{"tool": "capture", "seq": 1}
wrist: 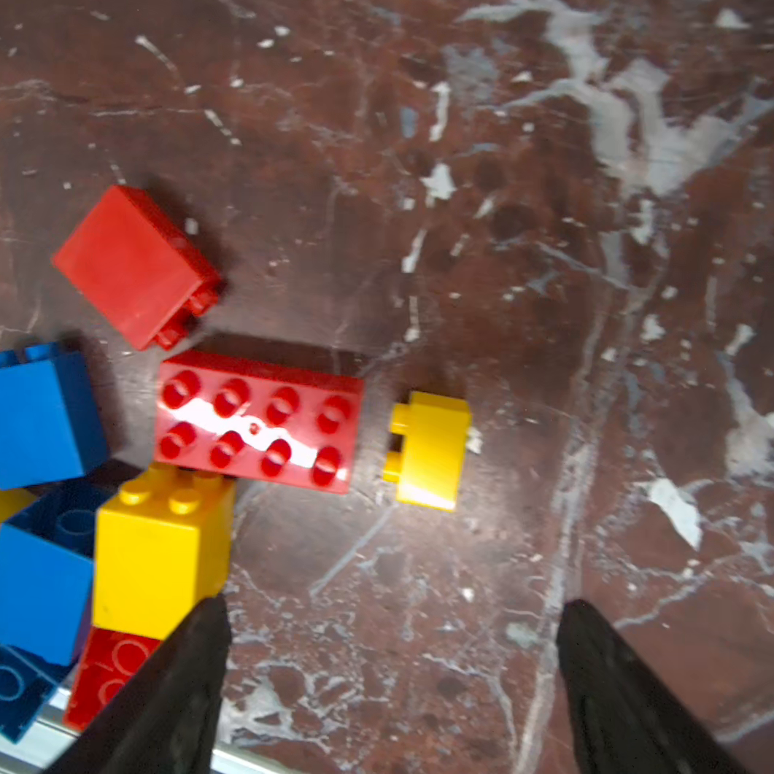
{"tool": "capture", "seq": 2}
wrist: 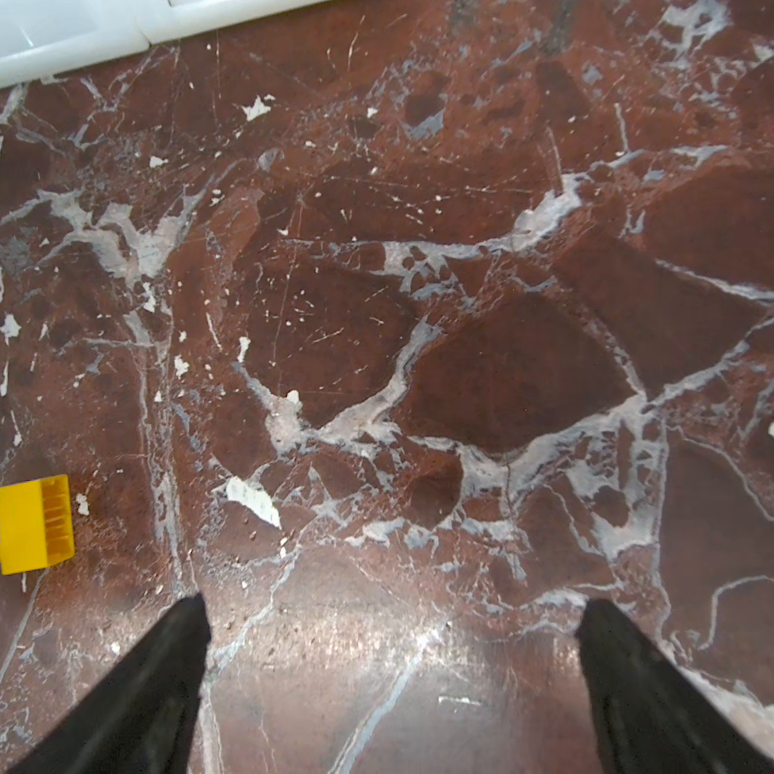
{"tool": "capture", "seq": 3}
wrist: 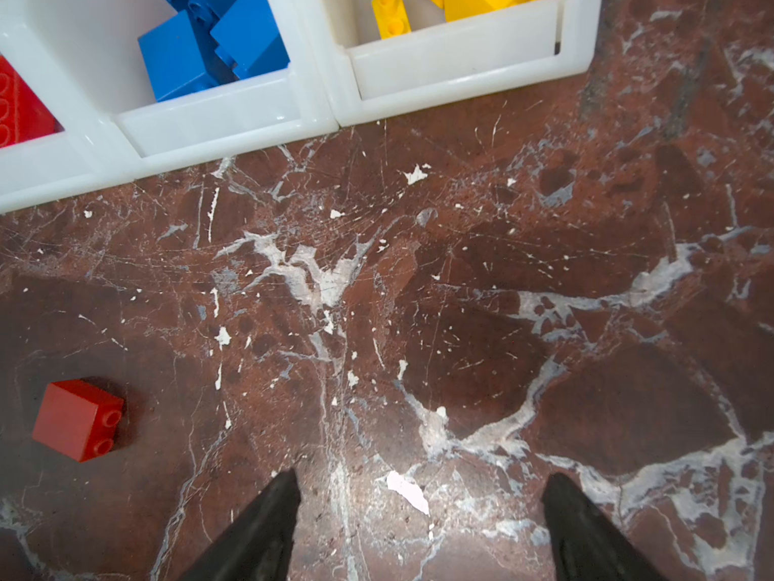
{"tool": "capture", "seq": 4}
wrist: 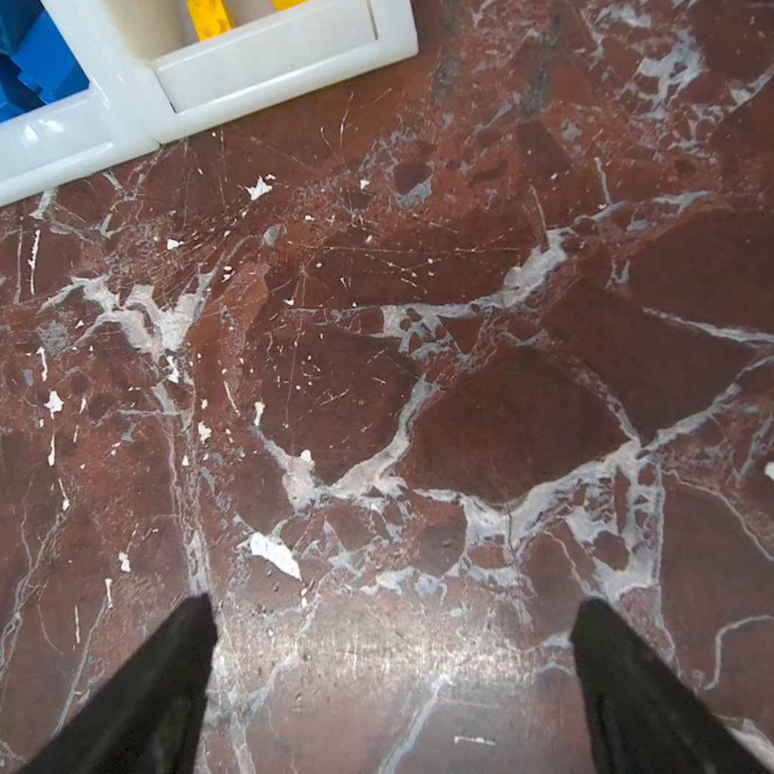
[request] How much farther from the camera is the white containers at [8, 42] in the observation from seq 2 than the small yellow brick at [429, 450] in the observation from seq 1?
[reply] 3.6 cm
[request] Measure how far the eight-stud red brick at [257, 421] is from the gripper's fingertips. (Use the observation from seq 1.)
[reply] Approx. 7.8 cm
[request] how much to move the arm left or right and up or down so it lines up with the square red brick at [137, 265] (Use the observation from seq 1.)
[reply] 7.6 cm left, 3.7 cm up
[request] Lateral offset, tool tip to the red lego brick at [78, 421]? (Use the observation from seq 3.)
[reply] 19.1 cm left
